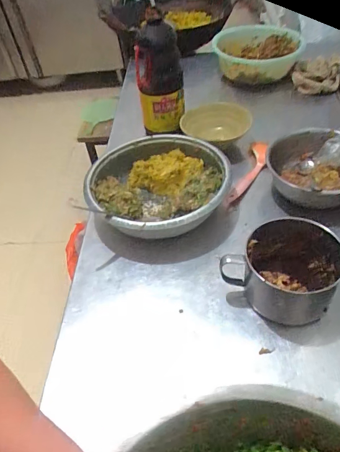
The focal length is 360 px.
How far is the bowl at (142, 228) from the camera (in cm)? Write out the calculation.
Edge pixels: (83, 185), (230, 185)
Physical size across the view ≈ 30.5 cm
Apparent size = 230 - 83 = 147 px
Depth = focal length * physical size / apparent size = 360 * 30.5 / 147 = 74.7 cm
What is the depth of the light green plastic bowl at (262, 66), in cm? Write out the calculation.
Edge pixels: (212, 50), (305, 44)
Physical size across the view ≈ 28.4 cm
Apparent size = sqrt((305 - 212)^2 + (50 - 44)^2) = 93 px
Depth = focal length * physical size / apparent size = 360 * 28.4 / 93 = 109.9 cm
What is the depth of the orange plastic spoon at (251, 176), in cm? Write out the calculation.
Edge pixels: (259, 141), (230, 205)
Physical size across the view ≈ 15.7 cm
Apparent size = sqrt((259 - 230)^2 + (205 - 141)^2) = 70 px
Depth = focal length * physical size / apparent size = 360 * 15.7 / 70 = 80.7 cm
